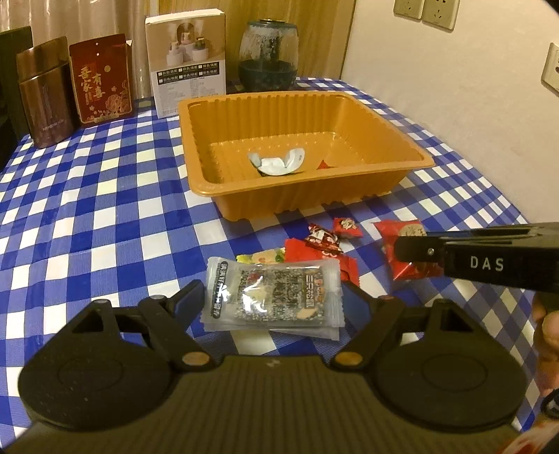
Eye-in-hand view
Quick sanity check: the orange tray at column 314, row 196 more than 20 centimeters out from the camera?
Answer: yes
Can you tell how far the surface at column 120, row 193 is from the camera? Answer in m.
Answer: Its depth is about 0.269 meters.
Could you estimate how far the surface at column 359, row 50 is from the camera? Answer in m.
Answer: Looks like 0.574 meters.
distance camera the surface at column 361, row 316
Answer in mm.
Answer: It's about 105 millimeters away.
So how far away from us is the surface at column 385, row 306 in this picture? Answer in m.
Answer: It's roughly 0.088 meters from the lens.
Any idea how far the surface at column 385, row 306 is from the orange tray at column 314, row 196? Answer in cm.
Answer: Approximately 18.1 centimeters.
